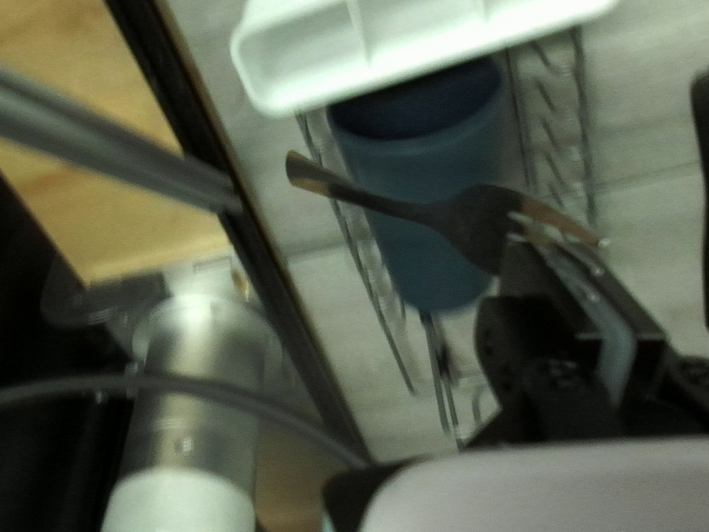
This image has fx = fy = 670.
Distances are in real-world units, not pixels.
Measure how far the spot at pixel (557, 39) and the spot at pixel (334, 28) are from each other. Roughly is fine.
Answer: 15 centimeters
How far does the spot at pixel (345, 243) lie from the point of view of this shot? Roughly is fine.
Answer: 48 centimeters
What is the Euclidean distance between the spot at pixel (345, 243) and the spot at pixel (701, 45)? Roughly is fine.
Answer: 24 centimeters
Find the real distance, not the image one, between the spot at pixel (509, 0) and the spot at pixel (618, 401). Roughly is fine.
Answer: 21 centimeters
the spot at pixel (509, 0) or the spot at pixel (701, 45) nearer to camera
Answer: the spot at pixel (509, 0)
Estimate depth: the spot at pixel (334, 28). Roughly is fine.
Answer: 30 centimeters
